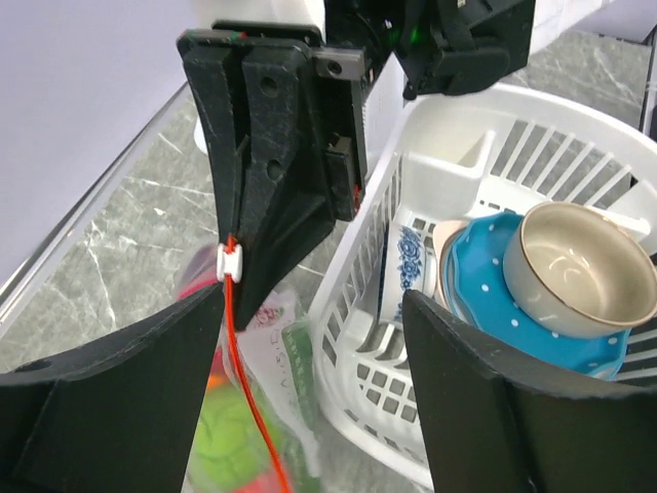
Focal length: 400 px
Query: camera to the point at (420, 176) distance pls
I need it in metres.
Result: About 0.494 m.
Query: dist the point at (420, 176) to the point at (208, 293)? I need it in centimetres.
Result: About 40.4 cm.
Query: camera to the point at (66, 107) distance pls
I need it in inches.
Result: About 21.5 in.
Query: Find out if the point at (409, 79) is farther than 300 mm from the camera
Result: No.
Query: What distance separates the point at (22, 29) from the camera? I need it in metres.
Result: About 0.458 m.
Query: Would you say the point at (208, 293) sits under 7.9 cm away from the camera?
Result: No.
